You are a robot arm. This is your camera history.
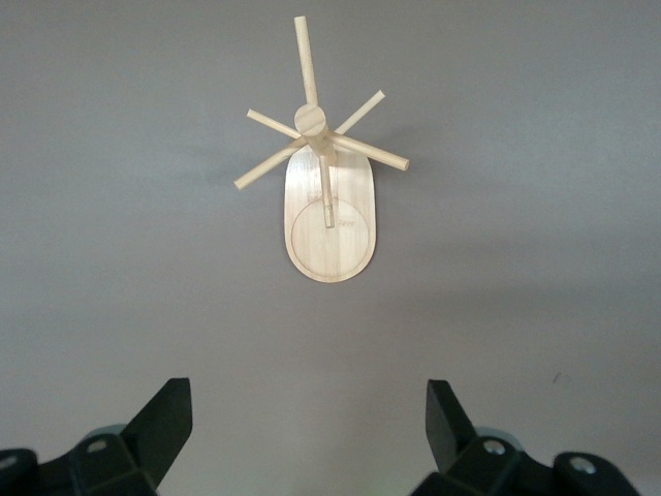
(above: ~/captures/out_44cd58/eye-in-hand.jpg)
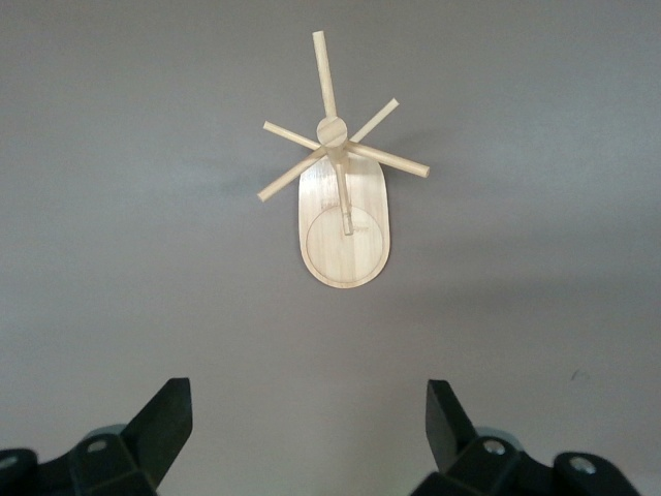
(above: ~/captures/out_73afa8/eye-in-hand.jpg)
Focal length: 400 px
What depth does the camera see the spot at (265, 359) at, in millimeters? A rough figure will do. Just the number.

657

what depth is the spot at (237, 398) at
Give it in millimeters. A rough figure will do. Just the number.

668

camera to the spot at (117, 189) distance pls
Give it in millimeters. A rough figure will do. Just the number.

632

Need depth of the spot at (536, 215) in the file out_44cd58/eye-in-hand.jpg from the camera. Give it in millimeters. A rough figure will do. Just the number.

604

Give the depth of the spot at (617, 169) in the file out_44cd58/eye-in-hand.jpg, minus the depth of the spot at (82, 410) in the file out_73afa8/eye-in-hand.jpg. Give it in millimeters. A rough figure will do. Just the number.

-91

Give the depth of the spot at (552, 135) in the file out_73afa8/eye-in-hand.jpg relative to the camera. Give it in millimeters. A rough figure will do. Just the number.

595

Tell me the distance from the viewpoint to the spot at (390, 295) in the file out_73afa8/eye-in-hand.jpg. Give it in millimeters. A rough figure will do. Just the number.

635

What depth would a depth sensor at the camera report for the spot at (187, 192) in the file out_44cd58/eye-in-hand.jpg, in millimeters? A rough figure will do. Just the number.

620

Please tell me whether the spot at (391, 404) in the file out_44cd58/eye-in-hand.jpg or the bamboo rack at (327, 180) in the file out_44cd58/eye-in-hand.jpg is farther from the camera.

spot at (391, 404) in the file out_44cd58/eye-in-hand.jpg

